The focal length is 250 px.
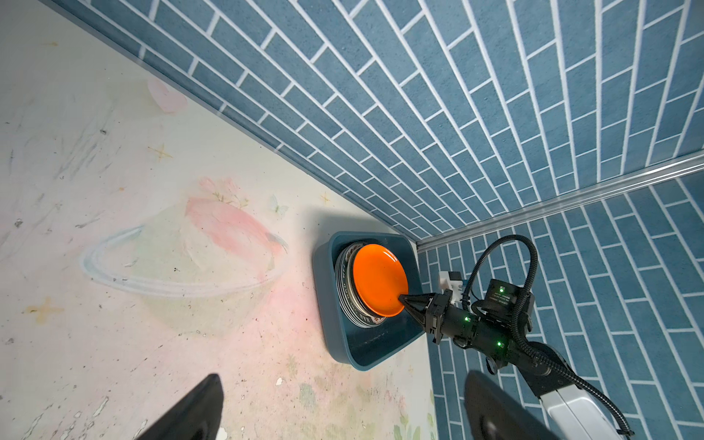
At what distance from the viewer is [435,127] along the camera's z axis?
492mm

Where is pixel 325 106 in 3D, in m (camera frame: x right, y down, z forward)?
(-0.033, -0.230, 0.453)

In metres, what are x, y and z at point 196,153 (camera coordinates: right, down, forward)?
(-0.233, -0.130, 0.394)

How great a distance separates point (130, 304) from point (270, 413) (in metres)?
0.238

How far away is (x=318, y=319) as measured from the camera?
485mm

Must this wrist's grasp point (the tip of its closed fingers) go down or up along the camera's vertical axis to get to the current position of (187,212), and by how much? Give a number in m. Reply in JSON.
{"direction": "up", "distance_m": 0.090}

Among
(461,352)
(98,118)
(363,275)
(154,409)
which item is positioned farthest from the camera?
(461,352)

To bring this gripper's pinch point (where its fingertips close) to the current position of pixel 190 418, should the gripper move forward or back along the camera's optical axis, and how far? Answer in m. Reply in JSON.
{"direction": "back", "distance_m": 0.022}

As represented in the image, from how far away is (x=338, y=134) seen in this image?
50.9cm

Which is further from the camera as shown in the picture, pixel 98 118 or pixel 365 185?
pixel 365 185

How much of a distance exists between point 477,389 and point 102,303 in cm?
36.6

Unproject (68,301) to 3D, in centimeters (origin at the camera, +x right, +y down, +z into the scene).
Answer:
(-28.5, 5.8, 25.5)

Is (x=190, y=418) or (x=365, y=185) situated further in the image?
(x=365, y=185)

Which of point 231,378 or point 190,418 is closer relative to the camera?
point 190,418

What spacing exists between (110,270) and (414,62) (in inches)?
19.23

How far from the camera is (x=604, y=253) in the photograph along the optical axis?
2.014 ft

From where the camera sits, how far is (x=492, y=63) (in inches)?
15.14

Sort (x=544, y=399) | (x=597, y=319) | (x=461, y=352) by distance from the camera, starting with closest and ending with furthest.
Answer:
(x=544, y=399) → (x=597, y=319) → (x=461, y=352)

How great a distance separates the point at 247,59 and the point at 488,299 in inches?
21.56

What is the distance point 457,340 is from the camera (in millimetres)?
450

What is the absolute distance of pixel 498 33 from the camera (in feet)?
1.145

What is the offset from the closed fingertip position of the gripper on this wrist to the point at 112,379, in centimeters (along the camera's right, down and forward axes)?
(-24.7, 8.7, 17.0)

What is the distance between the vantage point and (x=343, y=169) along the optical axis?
60.3 cm

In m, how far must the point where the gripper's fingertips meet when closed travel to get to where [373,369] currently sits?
0.528

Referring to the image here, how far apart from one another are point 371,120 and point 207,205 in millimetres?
328

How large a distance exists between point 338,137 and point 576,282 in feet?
2.274

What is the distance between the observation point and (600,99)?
1.430 ft
